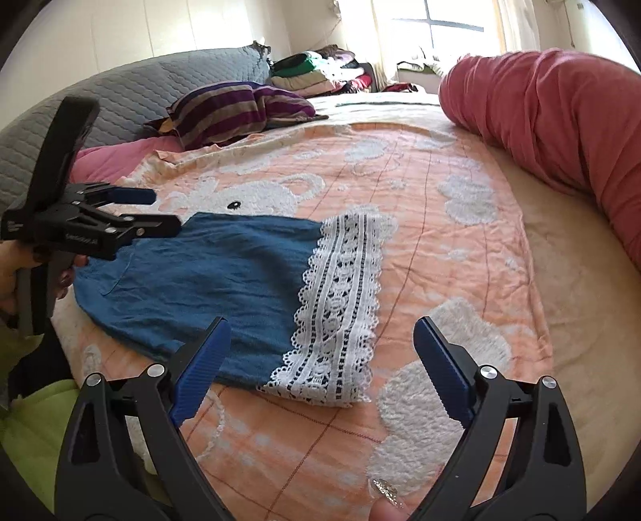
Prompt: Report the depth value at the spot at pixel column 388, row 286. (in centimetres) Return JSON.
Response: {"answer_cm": 21.3}

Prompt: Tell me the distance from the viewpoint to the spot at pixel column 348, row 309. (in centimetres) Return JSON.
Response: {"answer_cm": 17.9}

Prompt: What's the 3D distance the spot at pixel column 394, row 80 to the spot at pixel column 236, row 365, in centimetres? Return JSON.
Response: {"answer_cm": 283.4}

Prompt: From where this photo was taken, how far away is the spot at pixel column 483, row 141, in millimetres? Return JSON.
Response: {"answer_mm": 482}

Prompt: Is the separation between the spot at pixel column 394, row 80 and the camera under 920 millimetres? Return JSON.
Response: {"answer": false}

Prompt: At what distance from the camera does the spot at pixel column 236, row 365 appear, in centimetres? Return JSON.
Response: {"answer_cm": 16.5}

